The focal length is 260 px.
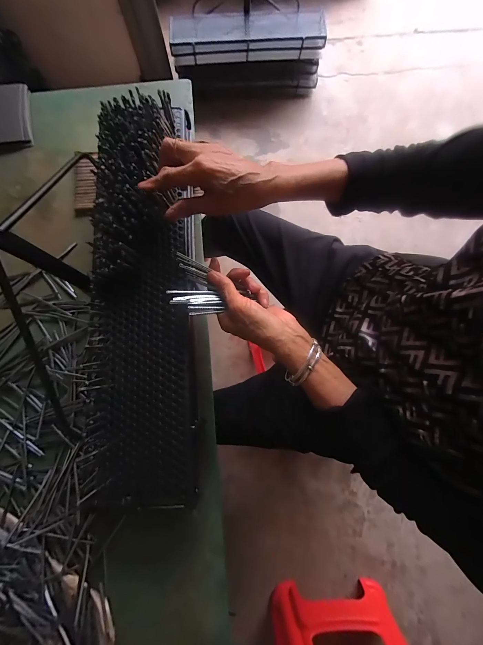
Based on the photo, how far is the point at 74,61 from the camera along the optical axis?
3.745 ft

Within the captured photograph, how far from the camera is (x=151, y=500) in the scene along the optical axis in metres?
0.347

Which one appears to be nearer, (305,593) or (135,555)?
(135,555)

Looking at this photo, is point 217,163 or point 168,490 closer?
point 217,163

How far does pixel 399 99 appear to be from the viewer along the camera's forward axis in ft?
4.230

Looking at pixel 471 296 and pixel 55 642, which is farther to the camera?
pixel 55 642

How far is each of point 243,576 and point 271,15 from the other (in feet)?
7.022

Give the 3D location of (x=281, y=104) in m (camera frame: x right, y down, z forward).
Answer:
(0.191, -1.028, 1.230)

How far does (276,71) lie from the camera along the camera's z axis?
1.135 metres

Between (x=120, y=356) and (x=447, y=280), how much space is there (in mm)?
403

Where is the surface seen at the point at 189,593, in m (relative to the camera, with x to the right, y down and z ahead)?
(-0.080, 0.413, 0.398)

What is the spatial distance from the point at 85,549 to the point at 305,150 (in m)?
1.520

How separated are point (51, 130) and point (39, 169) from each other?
8.9 centimetres

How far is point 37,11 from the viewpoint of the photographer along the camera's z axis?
39.00 inches

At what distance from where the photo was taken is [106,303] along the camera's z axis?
37.6 cm

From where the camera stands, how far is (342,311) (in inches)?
16.75

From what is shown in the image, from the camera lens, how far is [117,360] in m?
0.361

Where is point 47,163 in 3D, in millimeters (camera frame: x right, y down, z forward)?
(-388, -317, 520)

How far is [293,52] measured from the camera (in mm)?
1072

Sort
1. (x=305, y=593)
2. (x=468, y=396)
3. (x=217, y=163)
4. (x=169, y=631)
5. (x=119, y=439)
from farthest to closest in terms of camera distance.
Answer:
1. (x=305, y=593)
2. (x=169, y=631)
3. (x=119, y=439)
4. (x=217, y=163)
5. (x=468, y=396)

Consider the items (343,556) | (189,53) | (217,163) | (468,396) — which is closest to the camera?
(468,396)

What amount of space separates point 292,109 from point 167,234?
126.9cm

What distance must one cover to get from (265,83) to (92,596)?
1.704 meters
